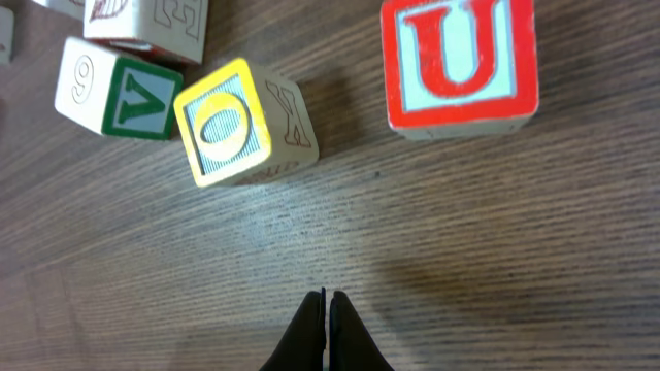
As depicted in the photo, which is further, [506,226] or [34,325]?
[34,325]

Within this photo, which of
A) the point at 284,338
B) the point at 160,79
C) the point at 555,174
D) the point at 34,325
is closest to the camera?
the point at 284,338

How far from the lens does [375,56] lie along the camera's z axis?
108mm

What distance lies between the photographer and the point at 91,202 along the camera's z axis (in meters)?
0.170

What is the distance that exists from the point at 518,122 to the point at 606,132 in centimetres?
3.0

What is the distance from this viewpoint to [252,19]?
0.127m

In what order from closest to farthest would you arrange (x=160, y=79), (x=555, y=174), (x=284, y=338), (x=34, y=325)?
1. (x=284, y=338)
2. (x=555, y=174)
3. (x=160, y=79)
4. (x=34, y=325)

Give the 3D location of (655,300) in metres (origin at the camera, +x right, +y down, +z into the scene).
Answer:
(0.082, 0.029, 0.083)

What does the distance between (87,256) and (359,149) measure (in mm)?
157

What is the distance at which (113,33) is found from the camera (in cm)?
11.3

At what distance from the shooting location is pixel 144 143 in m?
0.152

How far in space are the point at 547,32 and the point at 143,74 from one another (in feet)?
0.434

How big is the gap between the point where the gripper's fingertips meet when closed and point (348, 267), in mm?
22

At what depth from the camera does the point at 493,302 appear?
97mm

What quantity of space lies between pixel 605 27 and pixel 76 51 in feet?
0.550

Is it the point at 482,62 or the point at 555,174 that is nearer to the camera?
the point at 482,62

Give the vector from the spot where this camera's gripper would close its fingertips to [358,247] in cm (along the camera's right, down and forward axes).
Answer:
(1.1, -1.4, 1.8)

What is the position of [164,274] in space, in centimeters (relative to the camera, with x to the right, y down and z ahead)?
(-7.3, 4.1, 15.0)

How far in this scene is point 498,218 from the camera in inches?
3.77

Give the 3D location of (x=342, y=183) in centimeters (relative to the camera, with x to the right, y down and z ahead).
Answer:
(0.6, 0.0, 11.4)

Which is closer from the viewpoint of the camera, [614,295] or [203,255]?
[614,295]

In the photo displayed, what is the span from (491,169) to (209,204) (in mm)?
105

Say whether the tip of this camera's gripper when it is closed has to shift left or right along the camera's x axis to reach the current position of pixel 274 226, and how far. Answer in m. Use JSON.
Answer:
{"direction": "left", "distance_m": 0.019}

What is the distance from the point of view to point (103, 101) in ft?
0.385

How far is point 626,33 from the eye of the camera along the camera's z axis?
0.083 m

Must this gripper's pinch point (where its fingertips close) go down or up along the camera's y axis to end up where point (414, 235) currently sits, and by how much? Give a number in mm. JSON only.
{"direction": "up", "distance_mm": 19}

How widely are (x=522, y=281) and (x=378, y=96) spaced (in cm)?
7.0
